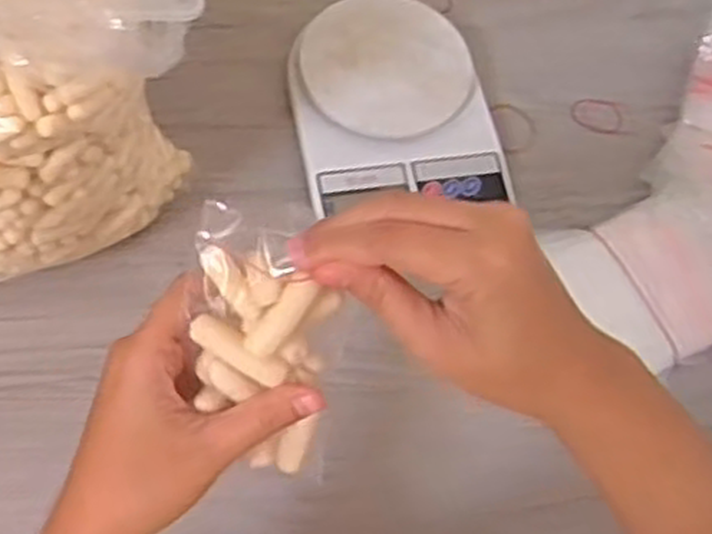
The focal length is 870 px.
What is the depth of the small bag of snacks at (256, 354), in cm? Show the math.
Edge pixels: (293, 213), (252, 467)
Real size ≈ 10.2 cm
Size in the image = √((293 − 252)² + (467 − 213)²) = 257 px
Depth = focal length × real size ÷ size in the image = 870 × 10.2 ÷ 257 = 34.5 cm
